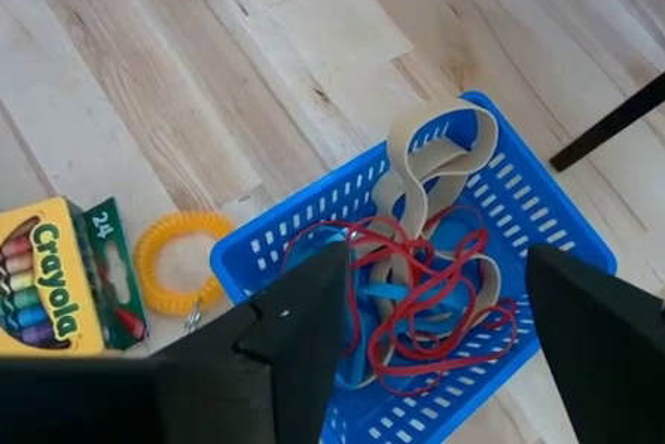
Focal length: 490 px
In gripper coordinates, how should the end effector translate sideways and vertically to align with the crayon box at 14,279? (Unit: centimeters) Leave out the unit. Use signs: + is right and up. -16.6, -5.3
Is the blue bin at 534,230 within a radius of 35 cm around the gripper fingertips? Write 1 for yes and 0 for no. 1
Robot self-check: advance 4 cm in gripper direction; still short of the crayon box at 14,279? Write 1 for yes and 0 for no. 1
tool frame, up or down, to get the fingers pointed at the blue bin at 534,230 down
